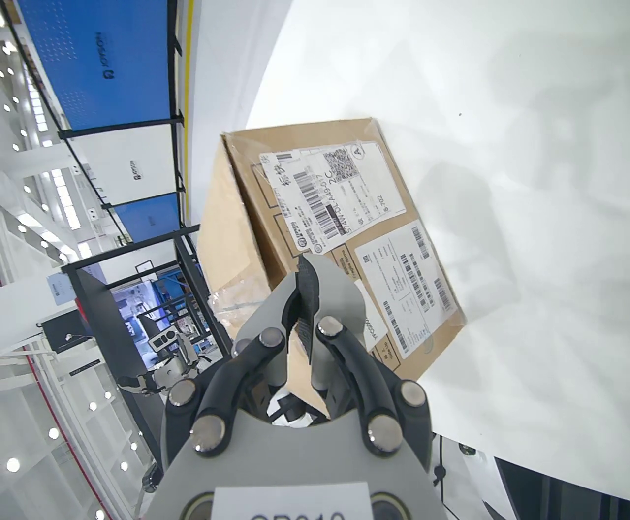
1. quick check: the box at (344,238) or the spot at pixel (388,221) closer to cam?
box at (344,238)
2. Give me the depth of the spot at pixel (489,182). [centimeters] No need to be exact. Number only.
18
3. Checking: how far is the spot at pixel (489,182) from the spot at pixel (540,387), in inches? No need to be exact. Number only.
8
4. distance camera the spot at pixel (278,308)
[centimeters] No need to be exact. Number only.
10
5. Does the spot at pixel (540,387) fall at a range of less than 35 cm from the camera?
yes
